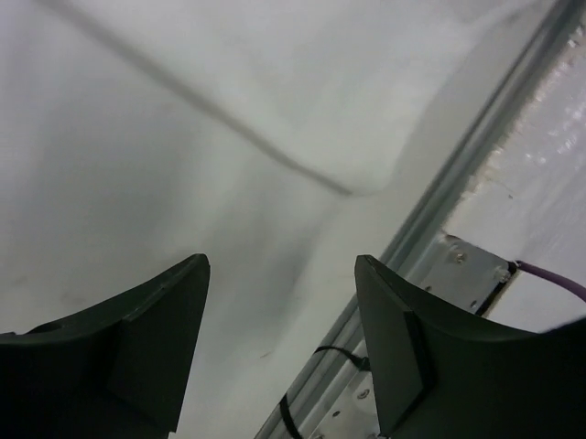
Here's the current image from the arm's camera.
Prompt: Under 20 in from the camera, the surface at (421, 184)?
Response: yes

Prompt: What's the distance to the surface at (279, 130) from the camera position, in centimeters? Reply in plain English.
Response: The depth of the surface at (279, 130) is 16.0 cm.

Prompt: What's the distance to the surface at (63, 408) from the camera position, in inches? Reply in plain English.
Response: The estimated depth of the surface at (63, 408) from the camera is 2.4 in.

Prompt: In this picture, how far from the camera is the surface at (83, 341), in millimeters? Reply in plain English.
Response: Measured from the camera, the surface at (83, 341) is 64 mm away.

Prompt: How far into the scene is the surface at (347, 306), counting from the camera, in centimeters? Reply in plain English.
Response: From the lens, the surface at (347, 306) is about 23.6 cm away.

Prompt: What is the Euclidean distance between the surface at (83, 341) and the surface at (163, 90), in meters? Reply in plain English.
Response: Going straight from the surface at (83, 341) to the surface at (163, 90) covers 0.101 m.

